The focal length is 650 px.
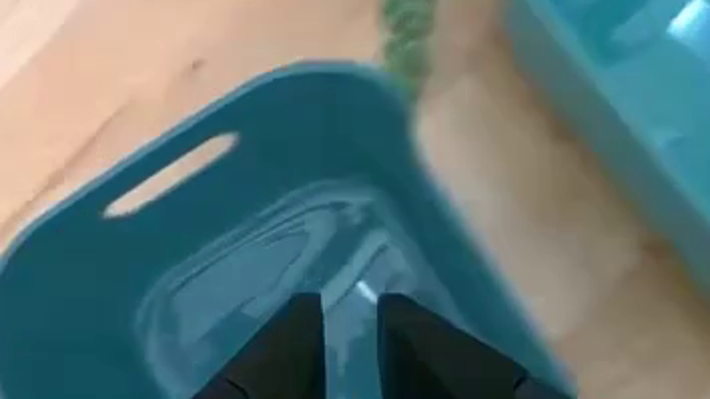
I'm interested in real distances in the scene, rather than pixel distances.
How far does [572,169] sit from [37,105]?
0.222 meters

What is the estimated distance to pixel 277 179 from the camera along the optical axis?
24.1 centimetres

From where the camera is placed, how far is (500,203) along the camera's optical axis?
0.250 m

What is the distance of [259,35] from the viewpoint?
0.269 meters

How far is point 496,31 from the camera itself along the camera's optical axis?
26.2 centimetres

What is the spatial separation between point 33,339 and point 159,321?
0.058 meters

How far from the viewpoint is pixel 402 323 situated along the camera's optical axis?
93mm

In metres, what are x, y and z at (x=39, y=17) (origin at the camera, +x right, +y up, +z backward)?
(-0.142, 0.082, -0.280)

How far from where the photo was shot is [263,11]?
271 mm

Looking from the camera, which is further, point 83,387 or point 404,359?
point 83,387

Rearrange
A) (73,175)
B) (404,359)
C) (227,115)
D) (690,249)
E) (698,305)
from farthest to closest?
(73,175) > (698,305) > (690,249) > (227,115) > (404,359)

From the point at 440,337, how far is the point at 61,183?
226mm

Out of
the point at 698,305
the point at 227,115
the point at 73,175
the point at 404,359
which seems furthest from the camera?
the point at 73,175

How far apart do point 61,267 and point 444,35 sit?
0.551ft

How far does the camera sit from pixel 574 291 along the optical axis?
24.3 centimetres

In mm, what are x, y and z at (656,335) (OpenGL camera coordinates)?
(106, -48, -238)

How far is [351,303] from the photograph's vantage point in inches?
9.64

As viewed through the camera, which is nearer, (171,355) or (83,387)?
(83,387)

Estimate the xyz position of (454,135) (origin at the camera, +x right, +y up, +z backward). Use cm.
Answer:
(3.7, 2.5, -25.6)

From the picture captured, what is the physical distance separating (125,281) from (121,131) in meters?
0.070

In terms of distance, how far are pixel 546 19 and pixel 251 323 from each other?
147 millimetres

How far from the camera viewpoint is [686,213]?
194 mm

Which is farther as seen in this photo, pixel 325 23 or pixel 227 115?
pixel 325 23
